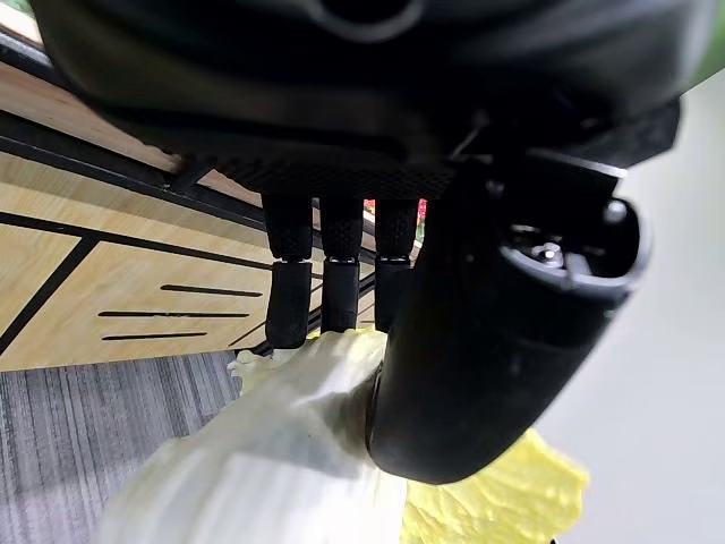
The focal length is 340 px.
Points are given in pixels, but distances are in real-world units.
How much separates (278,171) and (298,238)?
6.2 cm

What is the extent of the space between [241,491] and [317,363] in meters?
0.045

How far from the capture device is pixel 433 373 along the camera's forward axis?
62mm

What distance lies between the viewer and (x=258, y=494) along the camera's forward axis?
0.086 meters

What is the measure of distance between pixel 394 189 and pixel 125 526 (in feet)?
0.362

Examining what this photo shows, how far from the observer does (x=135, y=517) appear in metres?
0.089

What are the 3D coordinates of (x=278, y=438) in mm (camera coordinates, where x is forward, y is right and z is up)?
(94, -28, -42)

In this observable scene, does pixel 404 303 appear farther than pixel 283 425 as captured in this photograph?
No

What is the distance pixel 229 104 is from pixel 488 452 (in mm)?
79

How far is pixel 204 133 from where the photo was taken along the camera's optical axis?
0.055 metres

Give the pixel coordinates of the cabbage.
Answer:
(259, 455)

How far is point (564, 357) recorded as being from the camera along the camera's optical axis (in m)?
0.053

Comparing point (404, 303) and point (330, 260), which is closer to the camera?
point (404, 303)

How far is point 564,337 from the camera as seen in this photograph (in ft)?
0.164

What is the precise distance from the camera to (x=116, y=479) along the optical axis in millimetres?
736

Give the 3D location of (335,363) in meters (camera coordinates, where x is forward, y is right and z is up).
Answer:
(0.122, -0.015, -0.028)

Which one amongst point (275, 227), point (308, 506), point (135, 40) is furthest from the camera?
point (275, 227)

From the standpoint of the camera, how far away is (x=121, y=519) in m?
0.090
